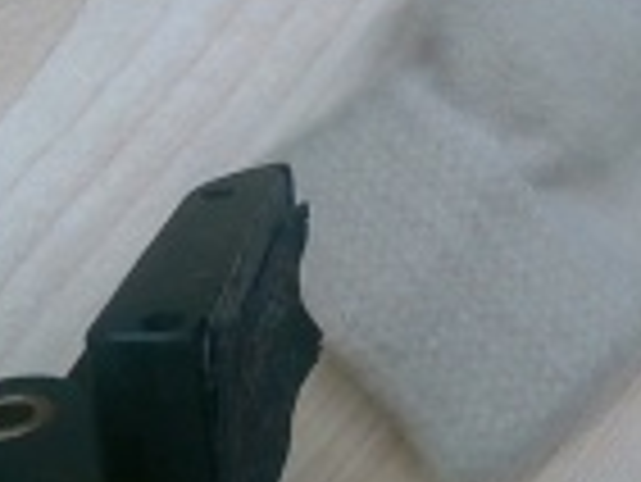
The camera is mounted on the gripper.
What margin of depth does the surface at (x=306, y=29) have over the surface at (x=638, y=443)? Round it. Answer in a sentence.
That's about 3 centimeters.

What margin of depth does the surface at (x=634, y=461) have over the surface at (x=284, y=193)? Round it. Answer in a sentence.
That's about 8 centimeters.

Any idea how far the cream glove at (x=588, y=147) is from the surface at (x=638, y=443)? Round it. Tell me briefly.
Straight line: 6 centimeters.

